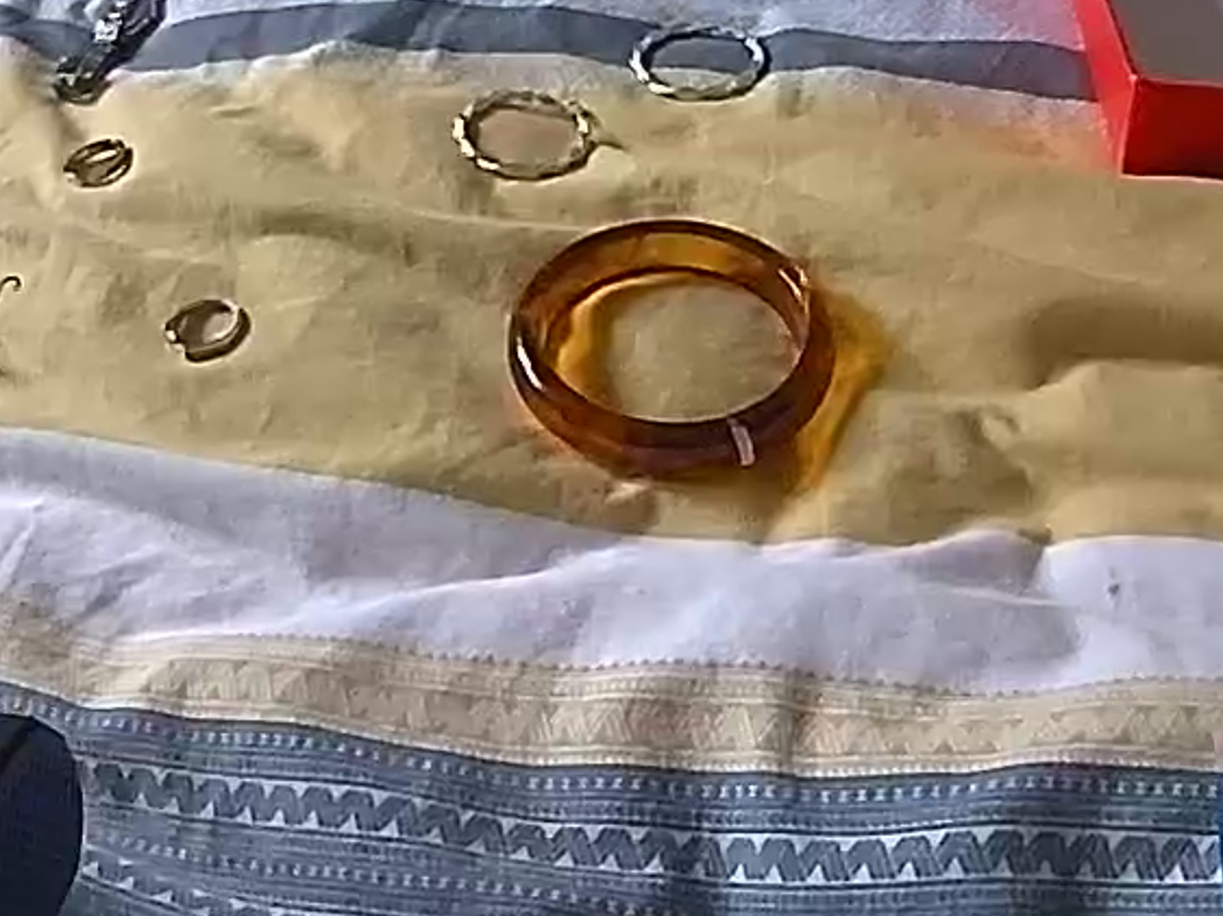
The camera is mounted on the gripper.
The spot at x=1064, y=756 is 0.7 inches above the bed.
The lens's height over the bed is 8.9 inches.
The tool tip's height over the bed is 4.3 inches.
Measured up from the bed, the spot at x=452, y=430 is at 0.0 inches.
